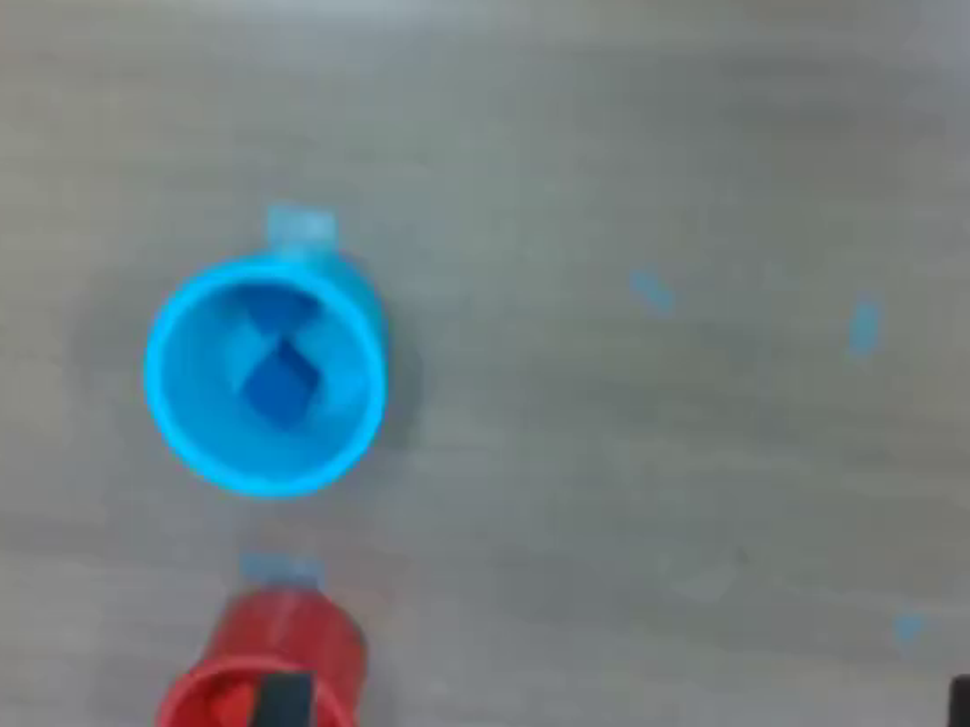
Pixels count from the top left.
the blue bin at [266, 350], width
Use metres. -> I'd put it at 0.100 metres.
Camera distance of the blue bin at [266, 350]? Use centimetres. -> 50.3 centimetres or so.
